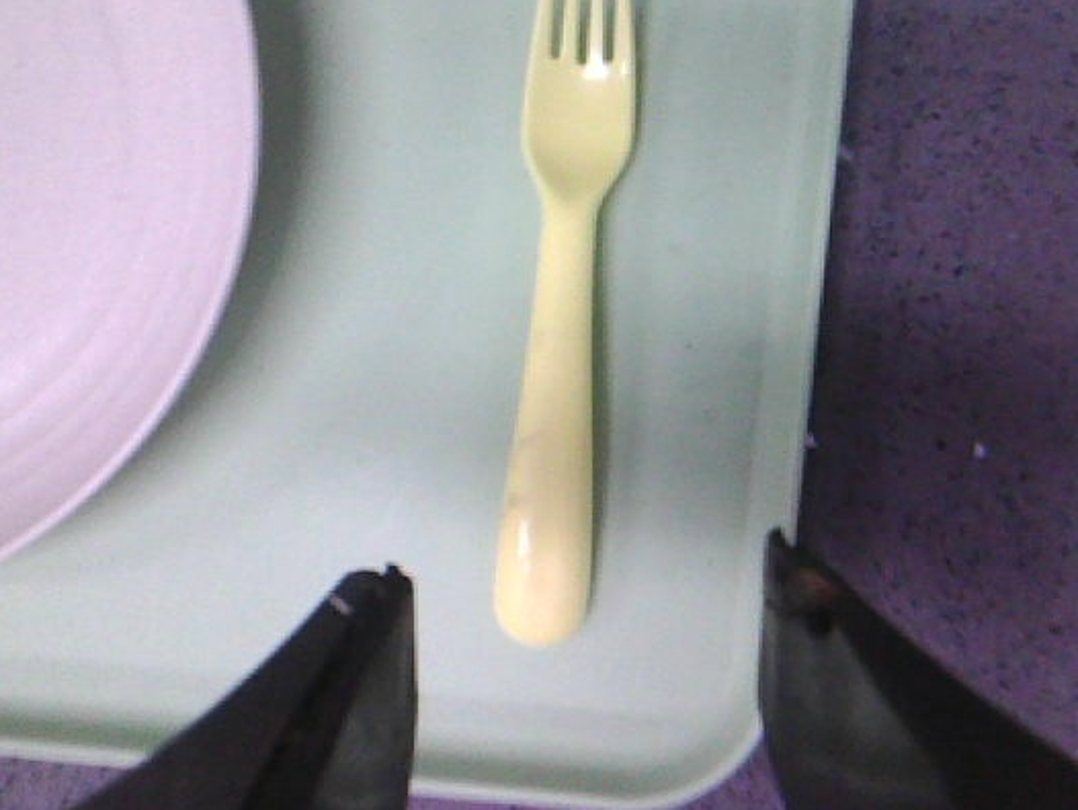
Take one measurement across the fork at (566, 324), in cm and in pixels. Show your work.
Actual size ≈ 14.3 cm
Endpoints: (547, 645), (584, 27)
Size in pixels = √((584 - 547)² + (645 - 27)²) = 619 px
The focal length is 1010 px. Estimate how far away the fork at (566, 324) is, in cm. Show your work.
Depth = focal length × actual size / size in pixels = 1010 × 14.3 / 619 = 23.3 cm
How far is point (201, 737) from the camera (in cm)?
7.9
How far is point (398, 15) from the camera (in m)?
0.234
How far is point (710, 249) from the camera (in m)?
0.235
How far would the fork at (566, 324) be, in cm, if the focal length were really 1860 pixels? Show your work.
Depth = focal length × actual size / size in pixels = 1860 × 14.3 / 619 = 43.0 cm
